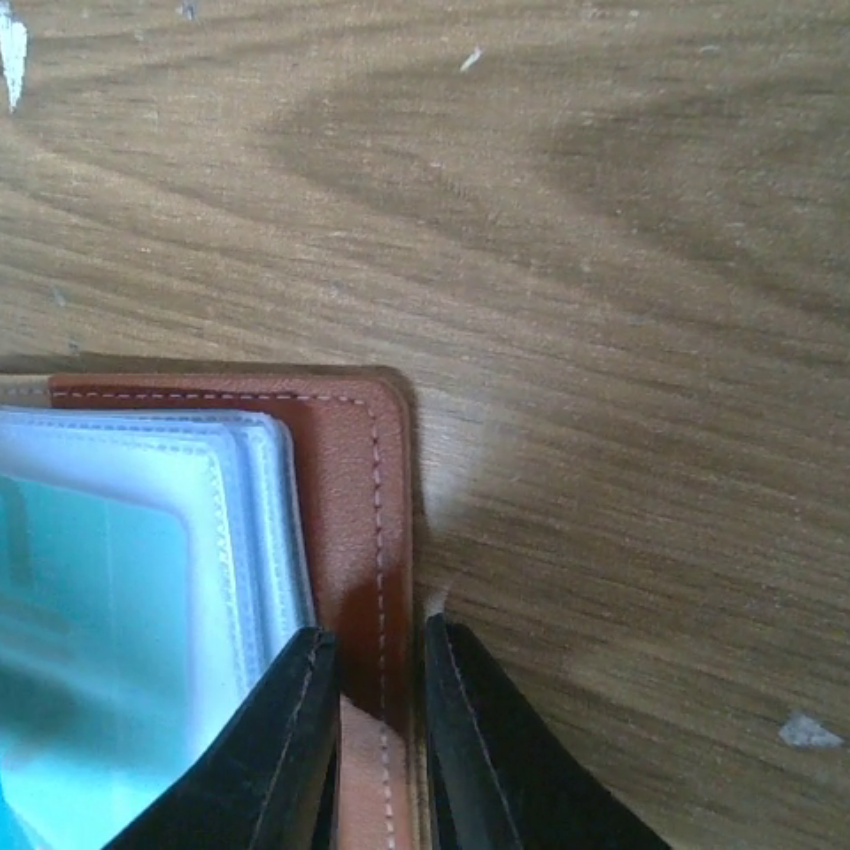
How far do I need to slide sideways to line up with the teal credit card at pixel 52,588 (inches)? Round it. 2 in left
